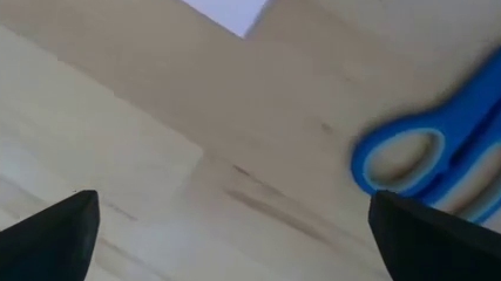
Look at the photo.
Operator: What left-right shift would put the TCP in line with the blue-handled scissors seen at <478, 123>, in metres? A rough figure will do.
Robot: right by 0.11
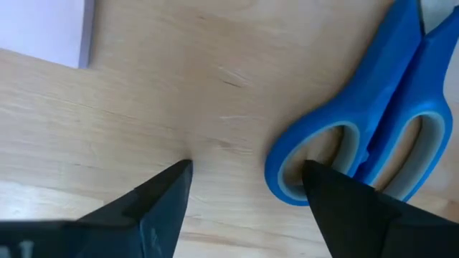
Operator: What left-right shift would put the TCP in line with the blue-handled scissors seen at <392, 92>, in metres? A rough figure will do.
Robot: right by 0.05
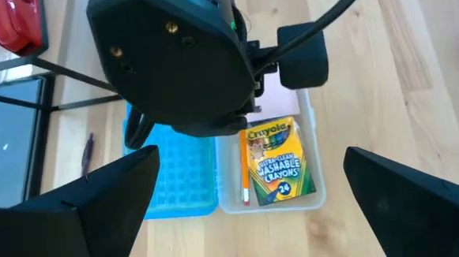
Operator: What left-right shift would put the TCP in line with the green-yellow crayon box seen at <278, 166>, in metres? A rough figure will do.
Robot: right by 0.05
